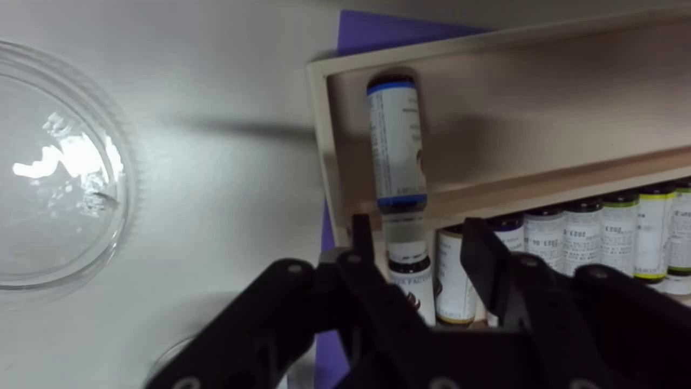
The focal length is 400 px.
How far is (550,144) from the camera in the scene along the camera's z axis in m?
0.233

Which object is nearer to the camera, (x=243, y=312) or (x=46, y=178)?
(x=243, y=312)

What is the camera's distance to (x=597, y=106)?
0.231 meters

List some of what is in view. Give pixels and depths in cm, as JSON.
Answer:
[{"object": "divider", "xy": [539, 198], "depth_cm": 22.1}]

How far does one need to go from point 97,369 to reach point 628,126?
1.123 ft

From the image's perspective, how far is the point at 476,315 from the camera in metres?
0.239

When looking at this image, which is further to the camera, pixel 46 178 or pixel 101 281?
pixel 101 281

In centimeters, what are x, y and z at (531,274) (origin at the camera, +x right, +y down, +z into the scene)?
(5.4, 2.3, 11.7)

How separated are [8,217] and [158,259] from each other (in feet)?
0.233

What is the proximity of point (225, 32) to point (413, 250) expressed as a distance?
0.477ft

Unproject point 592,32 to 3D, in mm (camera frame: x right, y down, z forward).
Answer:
(132, -89, 214)

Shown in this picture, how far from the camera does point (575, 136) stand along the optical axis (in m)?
0.234

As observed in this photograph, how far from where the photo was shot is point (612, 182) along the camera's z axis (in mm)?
226

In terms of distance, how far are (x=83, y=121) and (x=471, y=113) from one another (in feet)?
0.644

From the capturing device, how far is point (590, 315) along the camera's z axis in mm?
116

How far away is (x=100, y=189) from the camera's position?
198mm

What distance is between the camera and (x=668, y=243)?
0.246 metres

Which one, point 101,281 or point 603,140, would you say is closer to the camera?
point 101,281
